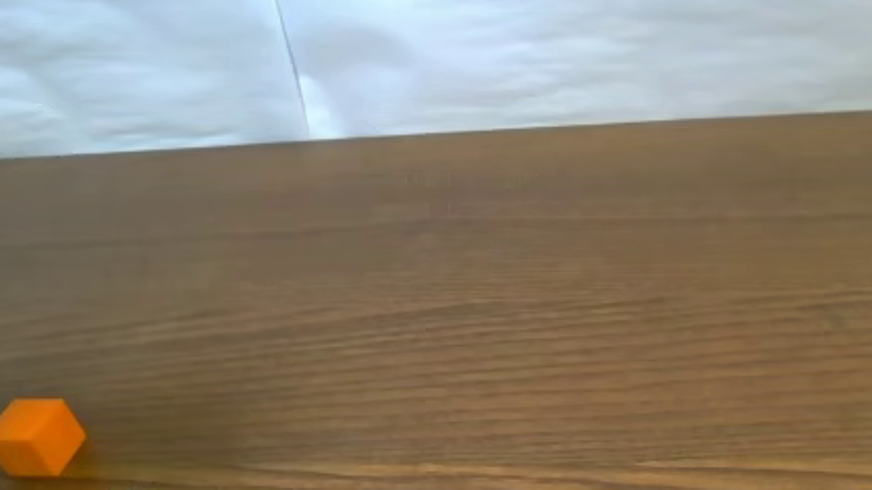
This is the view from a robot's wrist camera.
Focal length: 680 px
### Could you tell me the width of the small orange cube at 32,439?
40 mm.

